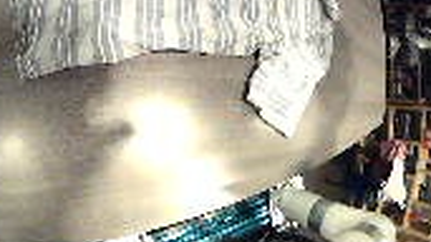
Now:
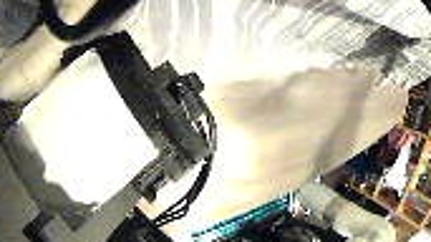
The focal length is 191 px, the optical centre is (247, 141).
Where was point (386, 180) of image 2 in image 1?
[386, 193]
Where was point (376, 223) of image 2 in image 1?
[370, 218]
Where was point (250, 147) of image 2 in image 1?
[203, 131]
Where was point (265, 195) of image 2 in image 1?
[231, 192]
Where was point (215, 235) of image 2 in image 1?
out of view
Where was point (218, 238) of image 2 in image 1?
out of view
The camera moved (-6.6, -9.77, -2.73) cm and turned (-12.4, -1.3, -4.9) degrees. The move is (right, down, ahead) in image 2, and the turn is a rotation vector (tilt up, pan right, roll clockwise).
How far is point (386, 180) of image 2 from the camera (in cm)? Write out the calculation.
Match in image 1: (386, 193)
Lens distortion: too large to triangulate
Depth by eye ≈ 140.3 cm
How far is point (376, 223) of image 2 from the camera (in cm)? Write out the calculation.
Match in image 1: (370, 218)
Lens distortion: too large to triangulate
Depth by eye ≈ 40.4 cm
